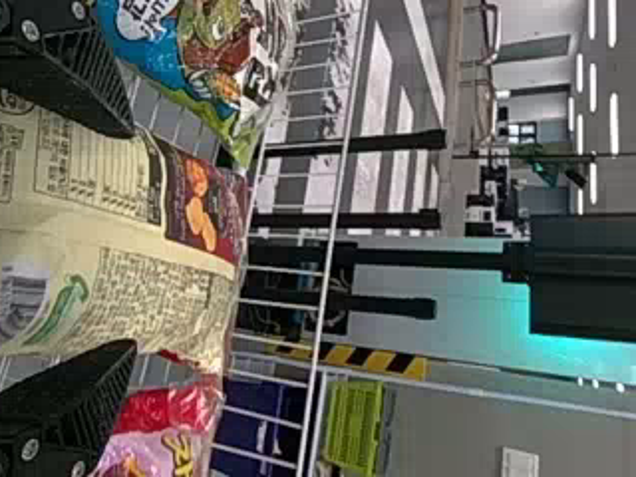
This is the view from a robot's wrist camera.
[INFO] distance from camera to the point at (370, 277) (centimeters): 212
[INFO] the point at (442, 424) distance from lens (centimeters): 177
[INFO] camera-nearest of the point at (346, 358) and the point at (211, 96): point at (211, 96)
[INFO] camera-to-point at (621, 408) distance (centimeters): 162
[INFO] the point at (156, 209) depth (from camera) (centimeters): 21
